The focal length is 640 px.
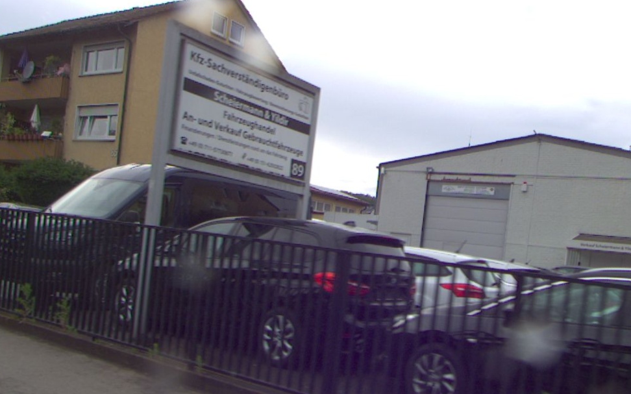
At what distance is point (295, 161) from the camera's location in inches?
377

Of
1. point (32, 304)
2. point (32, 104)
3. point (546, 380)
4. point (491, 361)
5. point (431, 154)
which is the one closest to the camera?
point (546, 380)

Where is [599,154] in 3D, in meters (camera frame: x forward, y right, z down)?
(23.88, 10.94, -1.64)

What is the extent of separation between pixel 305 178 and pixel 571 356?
5.53 metres

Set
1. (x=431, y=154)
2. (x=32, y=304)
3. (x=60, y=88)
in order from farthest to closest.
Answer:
(x=60, y=88), (x=431, y=154), (x=32, y=304)

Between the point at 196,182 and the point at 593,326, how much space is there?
7946 millimetres

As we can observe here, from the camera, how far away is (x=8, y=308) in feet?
30.4

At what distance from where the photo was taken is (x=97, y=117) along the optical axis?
99.2 feet

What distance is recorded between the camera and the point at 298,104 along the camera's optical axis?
9547mm

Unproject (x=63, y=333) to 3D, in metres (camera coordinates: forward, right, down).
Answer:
(7.36, -2.76, 1.47)

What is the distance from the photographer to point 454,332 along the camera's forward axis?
4.60m

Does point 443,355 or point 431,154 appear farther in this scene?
point 431,154

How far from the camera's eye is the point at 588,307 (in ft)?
13.0

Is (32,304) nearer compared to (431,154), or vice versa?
(32,304)

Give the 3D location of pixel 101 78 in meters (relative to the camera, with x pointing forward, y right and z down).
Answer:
(29.43, -9.04, -4.78)

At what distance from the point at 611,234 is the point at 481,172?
605cm

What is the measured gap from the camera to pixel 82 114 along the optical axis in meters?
30.3

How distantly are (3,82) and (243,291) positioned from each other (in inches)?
1314

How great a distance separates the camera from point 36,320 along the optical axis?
25.8ft

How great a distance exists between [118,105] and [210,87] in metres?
21.6

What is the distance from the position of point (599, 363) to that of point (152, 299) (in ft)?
14.7

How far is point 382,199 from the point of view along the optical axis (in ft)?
98.1

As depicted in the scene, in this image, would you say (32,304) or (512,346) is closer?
(512,346)
